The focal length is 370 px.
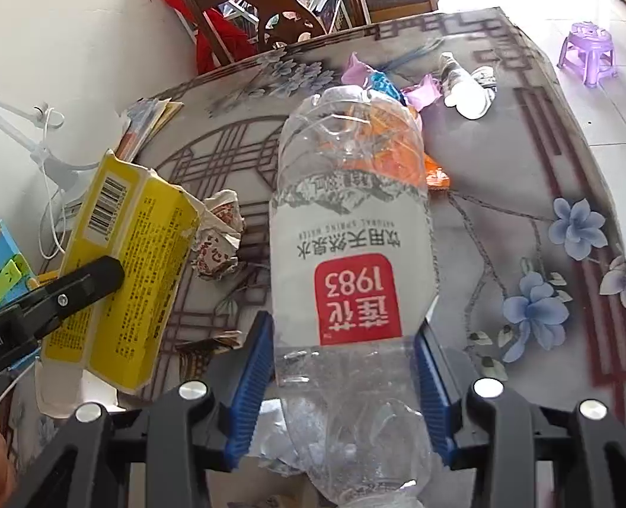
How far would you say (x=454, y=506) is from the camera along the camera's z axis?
19.3 cm

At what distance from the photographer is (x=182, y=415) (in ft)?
0.23

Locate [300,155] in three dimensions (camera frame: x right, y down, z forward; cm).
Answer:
(-0.4, -3.2, 11.5)

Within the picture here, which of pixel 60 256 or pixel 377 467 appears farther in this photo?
pixel 60 256

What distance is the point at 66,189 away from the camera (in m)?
0.60

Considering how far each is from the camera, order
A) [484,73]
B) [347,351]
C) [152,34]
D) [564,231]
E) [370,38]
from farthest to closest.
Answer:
[152,34]
[370,38]
[484,73]
[564,231]
[347,351]

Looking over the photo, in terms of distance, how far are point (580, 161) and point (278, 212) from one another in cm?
33.2

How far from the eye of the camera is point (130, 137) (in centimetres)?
62.5

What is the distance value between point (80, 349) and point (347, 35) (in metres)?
0.65

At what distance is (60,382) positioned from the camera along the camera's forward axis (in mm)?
145

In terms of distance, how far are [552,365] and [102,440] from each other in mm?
269

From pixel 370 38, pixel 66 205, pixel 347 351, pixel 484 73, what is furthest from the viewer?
pixel 66 205

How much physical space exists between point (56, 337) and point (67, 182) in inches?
23.24

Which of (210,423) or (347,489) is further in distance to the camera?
(347,489)

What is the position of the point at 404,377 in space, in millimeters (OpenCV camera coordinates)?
(25, 34, 94)

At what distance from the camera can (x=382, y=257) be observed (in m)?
0.10

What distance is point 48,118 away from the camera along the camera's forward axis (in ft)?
1.65

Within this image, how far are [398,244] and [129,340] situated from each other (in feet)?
0.46

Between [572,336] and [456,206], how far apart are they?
15.9cm

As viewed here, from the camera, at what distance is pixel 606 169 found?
99.2 centimetres

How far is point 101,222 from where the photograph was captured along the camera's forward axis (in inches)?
6.35

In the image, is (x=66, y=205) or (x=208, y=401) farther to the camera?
(x=66, y=205)

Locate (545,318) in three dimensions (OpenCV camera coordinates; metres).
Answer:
(0.175, 0.053, 0.234)
